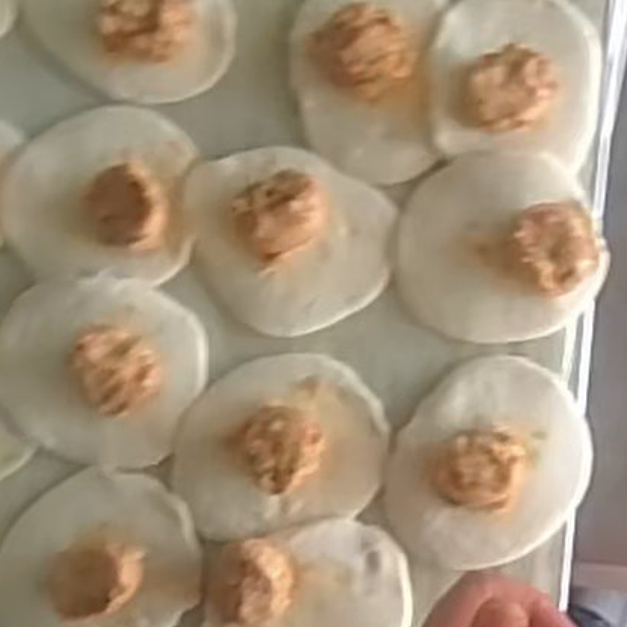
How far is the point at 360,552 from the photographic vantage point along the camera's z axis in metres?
0.530

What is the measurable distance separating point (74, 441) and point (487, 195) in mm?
232

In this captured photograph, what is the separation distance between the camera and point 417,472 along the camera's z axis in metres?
0.528

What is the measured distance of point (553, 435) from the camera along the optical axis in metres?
0.528

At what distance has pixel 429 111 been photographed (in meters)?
0.544

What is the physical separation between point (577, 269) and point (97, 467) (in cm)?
25.0

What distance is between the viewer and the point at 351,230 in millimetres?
547

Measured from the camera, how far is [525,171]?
1.769ft

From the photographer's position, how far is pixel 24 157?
1.803ft

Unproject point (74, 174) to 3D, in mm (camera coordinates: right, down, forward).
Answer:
(-116, -67, 552)

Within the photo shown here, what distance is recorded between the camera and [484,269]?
1.761 ft

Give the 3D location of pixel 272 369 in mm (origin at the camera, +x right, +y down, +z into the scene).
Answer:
(-20, 28, 539)

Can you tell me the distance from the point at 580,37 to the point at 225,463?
274 millimetres

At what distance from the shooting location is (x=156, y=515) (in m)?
0.538

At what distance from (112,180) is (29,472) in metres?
0.148

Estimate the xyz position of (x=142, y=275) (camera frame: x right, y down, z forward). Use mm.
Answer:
(-84, -18, 551)

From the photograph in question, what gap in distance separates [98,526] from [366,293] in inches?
6.82

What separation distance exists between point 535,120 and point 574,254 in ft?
0.219
